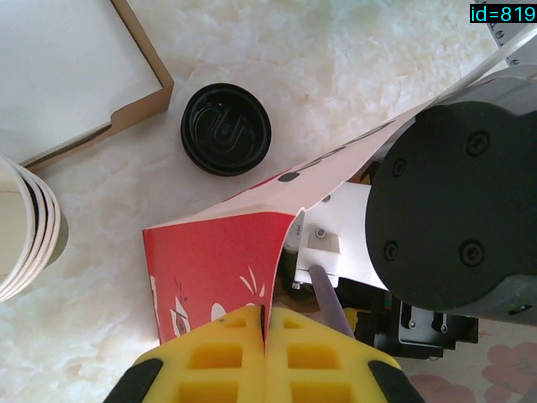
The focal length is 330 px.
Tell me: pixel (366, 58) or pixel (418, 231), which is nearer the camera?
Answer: pixel (418, 231)
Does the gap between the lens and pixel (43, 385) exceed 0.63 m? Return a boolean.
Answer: false
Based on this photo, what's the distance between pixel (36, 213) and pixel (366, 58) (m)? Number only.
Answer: 0.426
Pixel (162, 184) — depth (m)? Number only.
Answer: 0.329
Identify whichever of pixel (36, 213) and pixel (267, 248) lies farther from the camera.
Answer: pixel (36, 213)
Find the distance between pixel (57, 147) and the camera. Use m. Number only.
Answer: 0.273
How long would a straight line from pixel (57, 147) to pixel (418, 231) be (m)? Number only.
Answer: 0.287
